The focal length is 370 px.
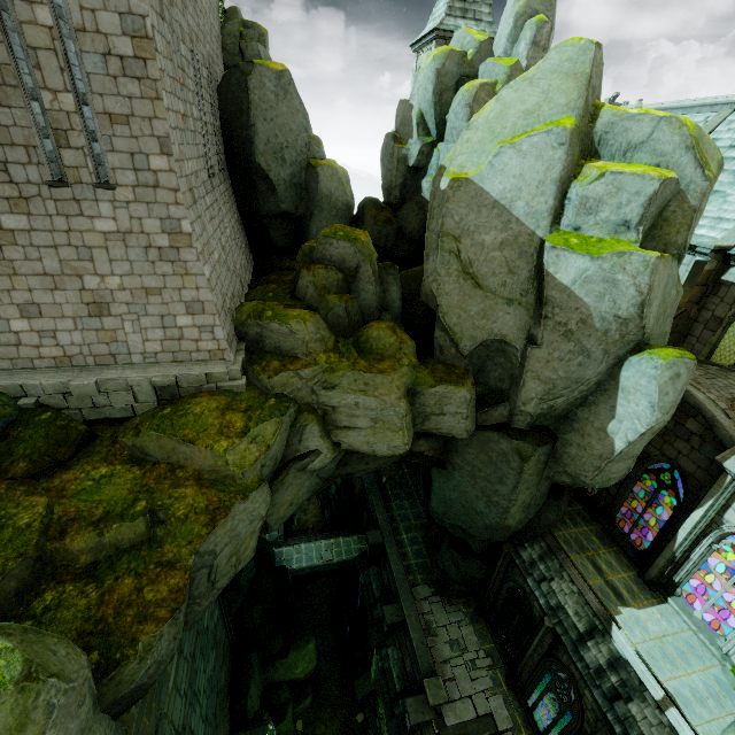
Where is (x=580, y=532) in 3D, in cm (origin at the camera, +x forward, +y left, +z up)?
(1631, -946, -732)

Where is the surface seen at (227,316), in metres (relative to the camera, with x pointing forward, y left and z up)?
(11.72, 4.45, 1.63)

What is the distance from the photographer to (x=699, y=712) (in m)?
11.1

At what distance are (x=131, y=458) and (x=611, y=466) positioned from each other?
14.2 metres

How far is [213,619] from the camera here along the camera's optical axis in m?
14.7

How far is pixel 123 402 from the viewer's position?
1045 cm

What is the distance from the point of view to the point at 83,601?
6.61 m

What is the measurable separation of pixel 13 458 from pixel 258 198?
583 inches

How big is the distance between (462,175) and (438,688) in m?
21.1

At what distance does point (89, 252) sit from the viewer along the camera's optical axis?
923 centimetres

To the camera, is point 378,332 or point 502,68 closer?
point 378,332

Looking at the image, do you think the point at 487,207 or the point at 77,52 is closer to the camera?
the point at 77,52

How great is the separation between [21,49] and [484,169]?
1132 centimetres

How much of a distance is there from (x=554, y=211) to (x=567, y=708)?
18186 mm

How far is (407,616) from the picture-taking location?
1916cm

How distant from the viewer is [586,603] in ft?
46.4

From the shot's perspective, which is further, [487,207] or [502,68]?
[502,68]

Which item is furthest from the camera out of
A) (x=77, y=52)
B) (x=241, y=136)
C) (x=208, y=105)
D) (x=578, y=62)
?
(x=241, y=136)

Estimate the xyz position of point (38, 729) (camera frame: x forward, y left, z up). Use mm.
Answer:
(4406, 3945, -4344)

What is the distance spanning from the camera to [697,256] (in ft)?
48.5

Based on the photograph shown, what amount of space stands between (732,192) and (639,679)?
19261 millimetres

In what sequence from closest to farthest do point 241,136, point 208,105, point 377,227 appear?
1. point 208,105
2. point 241,136
3. point 377,227

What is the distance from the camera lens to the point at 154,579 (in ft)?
22.8
